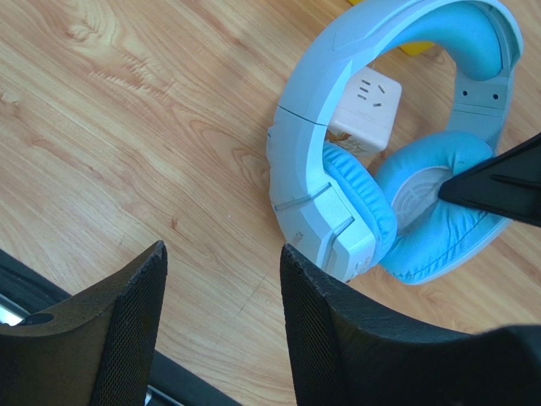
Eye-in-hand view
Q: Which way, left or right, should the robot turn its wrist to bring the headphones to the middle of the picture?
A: Right
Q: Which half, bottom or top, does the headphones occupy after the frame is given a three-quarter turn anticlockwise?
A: Bottom
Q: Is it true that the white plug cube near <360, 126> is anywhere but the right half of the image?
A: No
